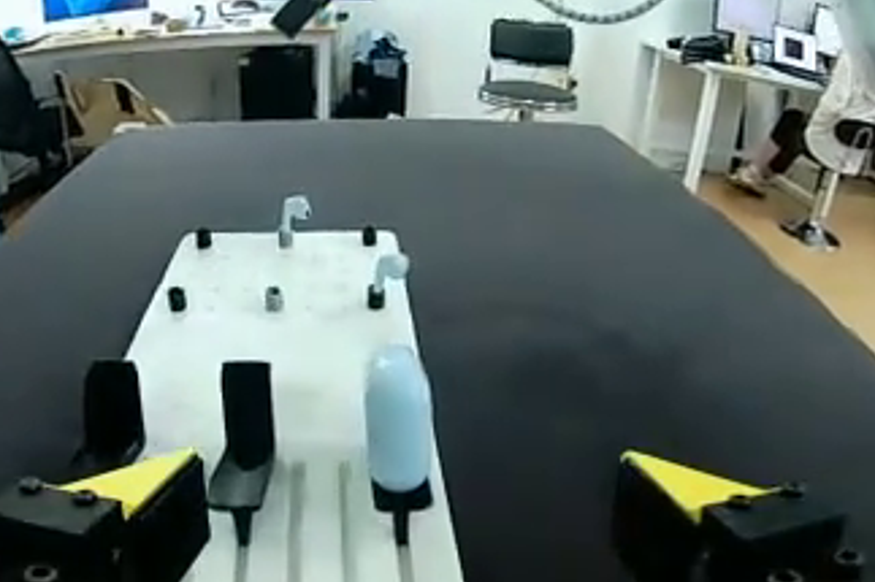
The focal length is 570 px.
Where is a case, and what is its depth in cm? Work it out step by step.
Position in the image: (402, 412)
Endpoints: (366, 446), (431, 443)
Apparent span = √((431 - 366)² + (446 - 443)²) = 65 px
Physical span ≈ 2.2 cm
Depth = focal length · physical span / apparent span = 570 · 2.2 / 65 = 19.3 cm
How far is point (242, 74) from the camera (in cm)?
229.3
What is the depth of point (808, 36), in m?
2.145
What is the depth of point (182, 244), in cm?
39.2
